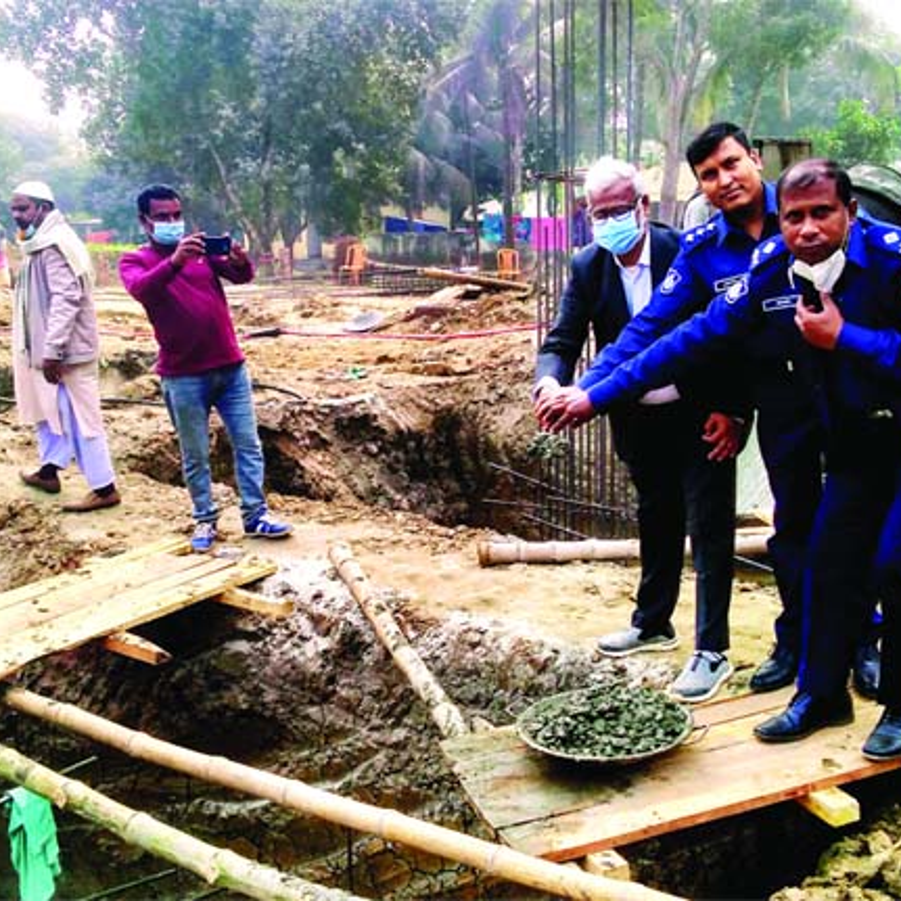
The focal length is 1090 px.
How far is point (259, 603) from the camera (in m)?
4.727
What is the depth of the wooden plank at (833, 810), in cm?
282.5
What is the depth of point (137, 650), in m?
4.590
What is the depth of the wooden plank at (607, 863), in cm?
264.8
